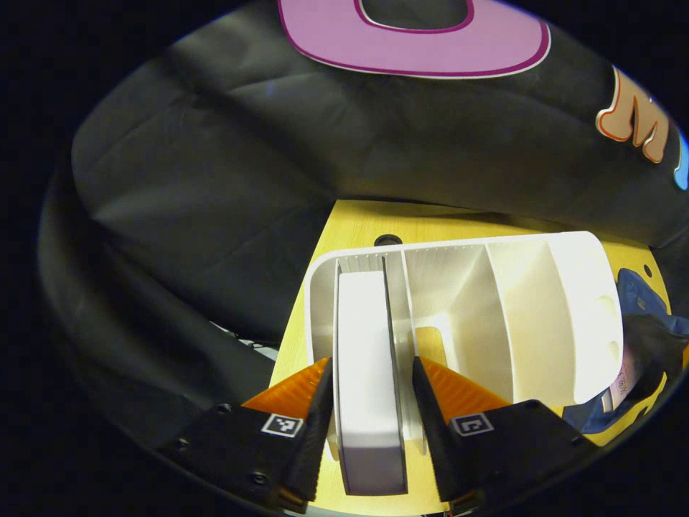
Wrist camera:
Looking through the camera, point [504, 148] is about 209 millimeters away.
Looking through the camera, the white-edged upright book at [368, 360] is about 114 millimeters away.
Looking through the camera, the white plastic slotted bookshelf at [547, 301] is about 176 millimeters away.
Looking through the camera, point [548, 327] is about 169 millimeters away.
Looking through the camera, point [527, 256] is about 194 millimeters away.
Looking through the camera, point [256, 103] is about 220 millimeters away.
